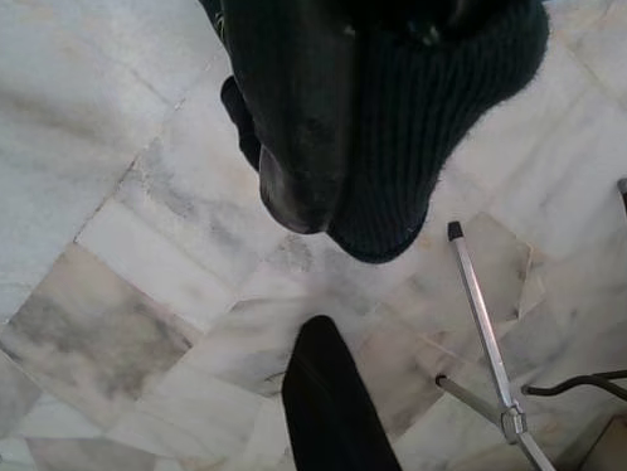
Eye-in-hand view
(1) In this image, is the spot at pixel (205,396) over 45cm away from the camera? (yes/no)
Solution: Yes
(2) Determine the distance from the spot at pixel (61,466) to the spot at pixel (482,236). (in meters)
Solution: 1.071m
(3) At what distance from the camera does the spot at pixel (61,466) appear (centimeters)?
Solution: 116.1cm
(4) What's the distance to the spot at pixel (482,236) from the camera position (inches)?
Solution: 37.5in
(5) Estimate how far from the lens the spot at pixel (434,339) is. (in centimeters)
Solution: 108.6cm
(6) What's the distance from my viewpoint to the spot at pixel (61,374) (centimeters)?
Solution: 100.7cm
